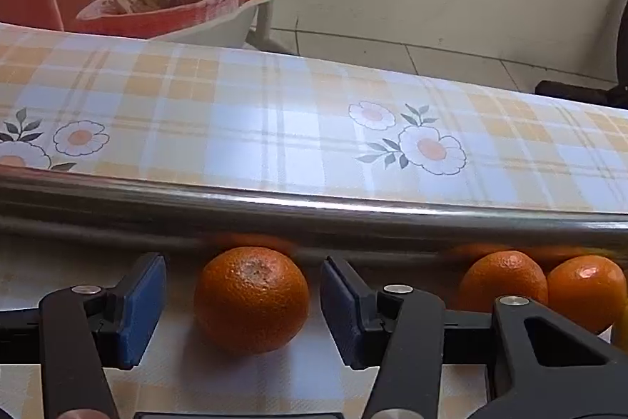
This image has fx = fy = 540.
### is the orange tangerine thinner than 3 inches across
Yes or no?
yes

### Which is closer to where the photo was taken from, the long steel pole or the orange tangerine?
orange tangerine

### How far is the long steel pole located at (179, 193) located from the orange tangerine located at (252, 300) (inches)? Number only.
2.0

